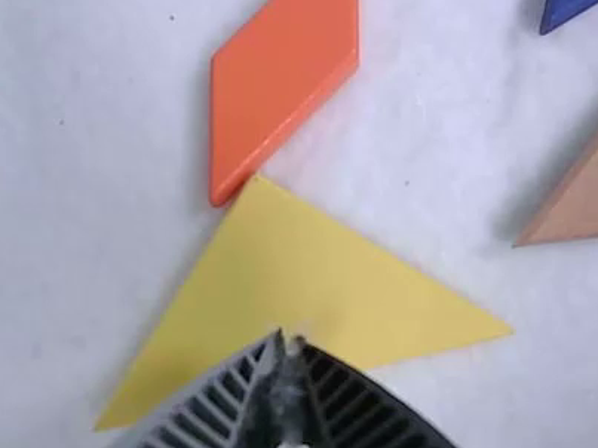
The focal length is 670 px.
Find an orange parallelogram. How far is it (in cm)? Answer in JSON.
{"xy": [285, 60], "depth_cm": 15.1}
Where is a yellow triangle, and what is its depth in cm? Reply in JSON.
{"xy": [299, 297], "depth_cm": 14.5}
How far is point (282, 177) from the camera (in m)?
0.16
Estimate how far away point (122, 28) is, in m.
0.16
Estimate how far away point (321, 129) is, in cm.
15.8
